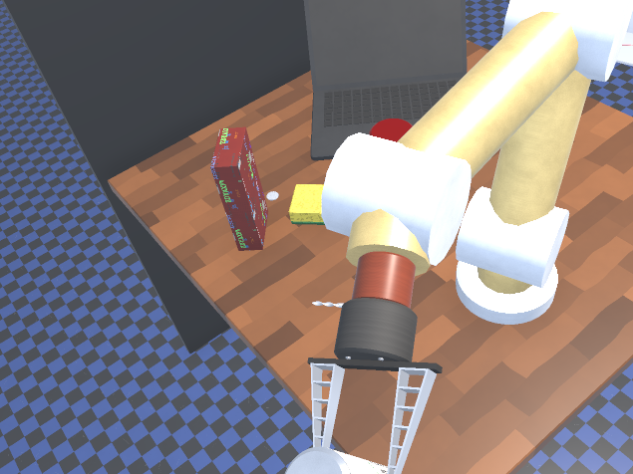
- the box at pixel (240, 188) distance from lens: 927 millimetres
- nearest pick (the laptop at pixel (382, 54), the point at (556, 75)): The point at (556, 75)
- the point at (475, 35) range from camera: 2559 millimetres
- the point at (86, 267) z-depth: 1953 millimetres
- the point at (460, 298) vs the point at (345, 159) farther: The point at (460, 298)
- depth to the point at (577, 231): 964 millimetres
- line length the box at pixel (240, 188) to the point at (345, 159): 347 millimetres
